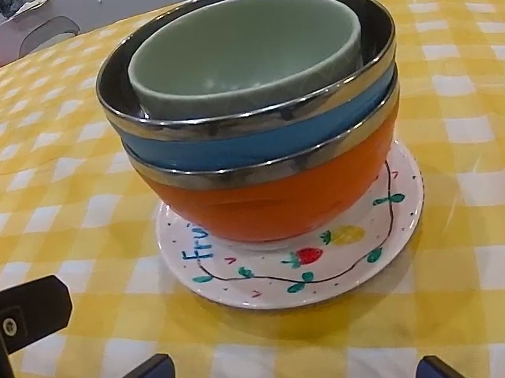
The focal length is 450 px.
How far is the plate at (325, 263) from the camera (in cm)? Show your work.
True size ~ 12.7 cm
Opposite edges: (171, 272), (422, 203)
Size in pixels = sqrt((422 - 171)**2 + (272 - 203)**2) = 260 px
Depth = focal length * true size / size in pixels = 450 * 12.7 / 260 = 22.0 cm
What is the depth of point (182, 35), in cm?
18.4
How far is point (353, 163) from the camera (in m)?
0.165
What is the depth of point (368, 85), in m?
0.145
